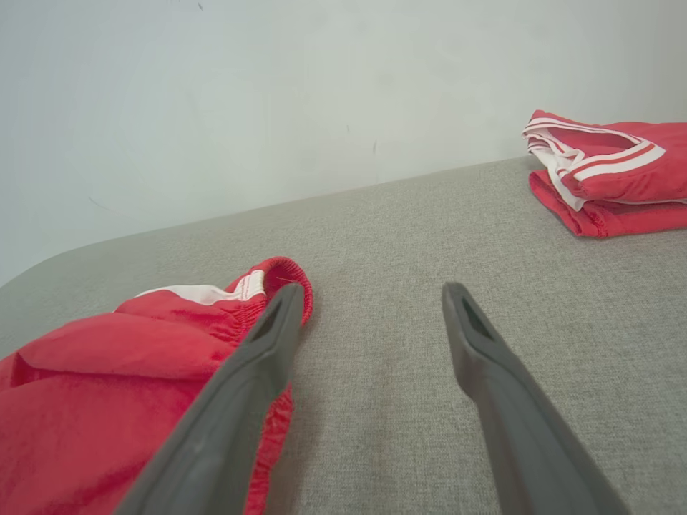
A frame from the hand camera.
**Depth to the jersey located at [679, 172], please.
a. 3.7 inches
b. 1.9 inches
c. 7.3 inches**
c. 7.3 inches

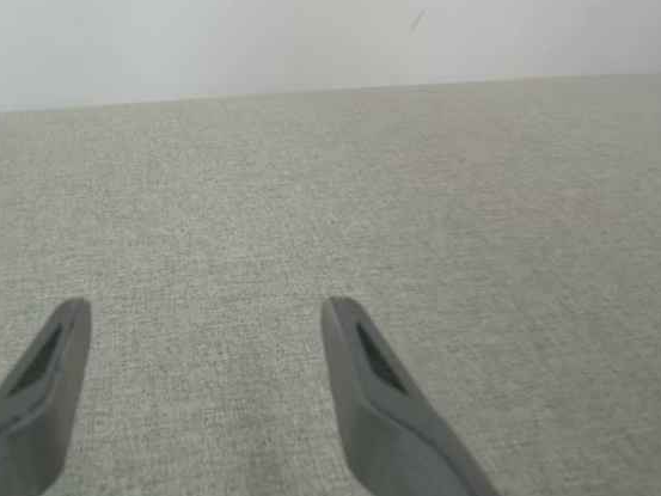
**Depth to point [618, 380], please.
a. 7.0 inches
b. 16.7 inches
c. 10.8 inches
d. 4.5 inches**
a. 7.0 inches

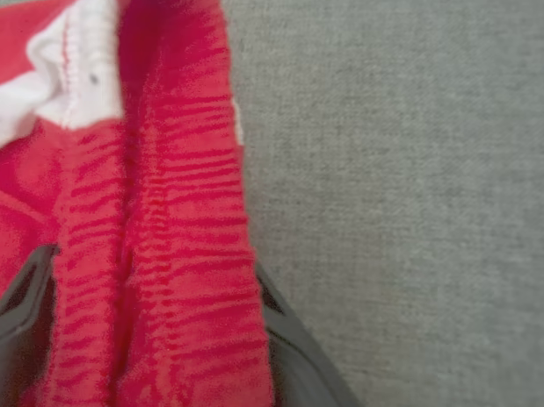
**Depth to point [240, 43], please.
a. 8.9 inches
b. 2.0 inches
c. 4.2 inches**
c. 4.2 inches

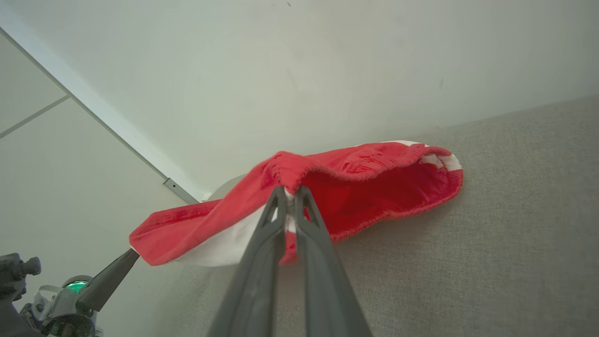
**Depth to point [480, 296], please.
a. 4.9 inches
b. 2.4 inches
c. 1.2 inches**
a. 4.9 inches

